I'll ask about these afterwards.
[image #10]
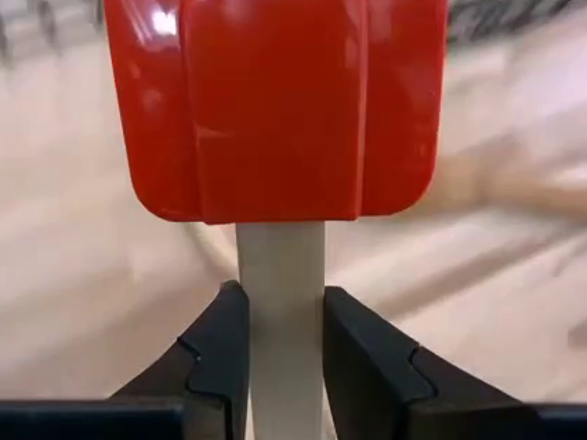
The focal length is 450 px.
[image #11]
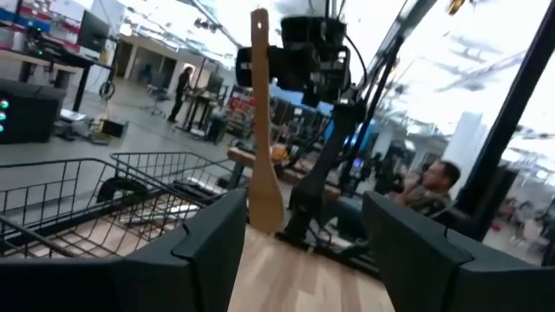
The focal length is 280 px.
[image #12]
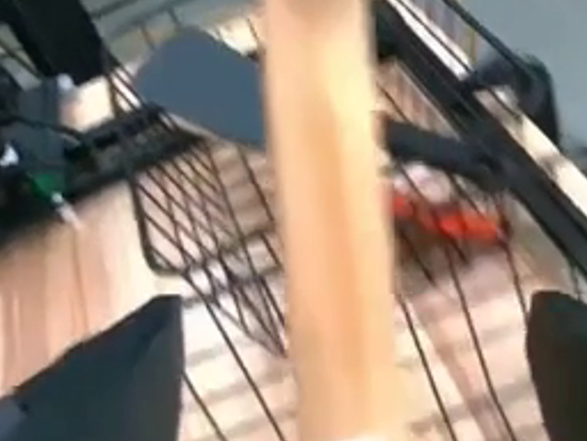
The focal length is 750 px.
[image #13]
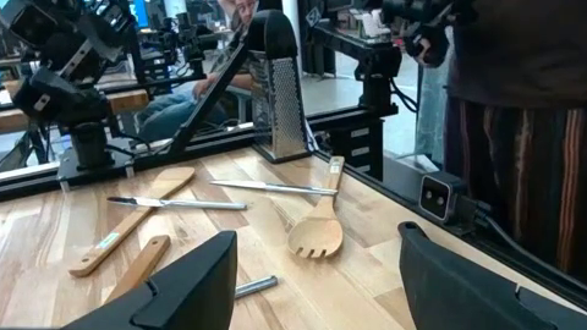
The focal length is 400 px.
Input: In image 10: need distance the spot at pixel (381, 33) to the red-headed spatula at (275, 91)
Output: 1.9 centimetres
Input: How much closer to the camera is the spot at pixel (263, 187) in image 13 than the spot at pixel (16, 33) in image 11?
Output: 208.9 centimetres
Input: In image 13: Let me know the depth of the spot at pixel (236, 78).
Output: 74.1 centimetres
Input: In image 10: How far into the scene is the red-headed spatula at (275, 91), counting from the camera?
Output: 7.6 centimetres
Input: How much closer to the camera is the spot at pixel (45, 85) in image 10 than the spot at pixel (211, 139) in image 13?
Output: 56.1 centimetres
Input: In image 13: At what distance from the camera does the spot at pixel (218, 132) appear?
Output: 83.5 centimetres
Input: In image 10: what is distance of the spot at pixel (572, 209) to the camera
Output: 34.9 centimetres
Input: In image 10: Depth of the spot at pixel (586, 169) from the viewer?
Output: 36.1 centimetres
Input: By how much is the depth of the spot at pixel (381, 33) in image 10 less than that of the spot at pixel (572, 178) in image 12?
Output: 40.0 centimetres
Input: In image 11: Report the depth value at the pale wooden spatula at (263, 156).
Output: 38.7 centimetres
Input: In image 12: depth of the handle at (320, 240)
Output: 13.3 centimetres
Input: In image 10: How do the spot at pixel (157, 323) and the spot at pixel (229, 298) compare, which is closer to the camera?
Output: the spot at pixel (229, 298)
